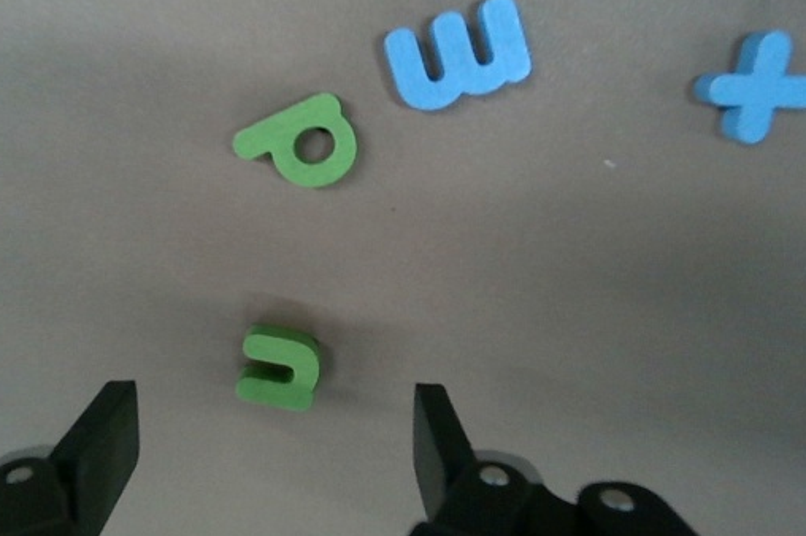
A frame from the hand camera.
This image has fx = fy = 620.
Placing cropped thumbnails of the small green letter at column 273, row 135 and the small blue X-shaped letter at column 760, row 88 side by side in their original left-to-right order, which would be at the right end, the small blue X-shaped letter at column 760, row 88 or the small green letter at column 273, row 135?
the small blue X-shaped letter
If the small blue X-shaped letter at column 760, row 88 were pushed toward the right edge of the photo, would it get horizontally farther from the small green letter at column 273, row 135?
yes
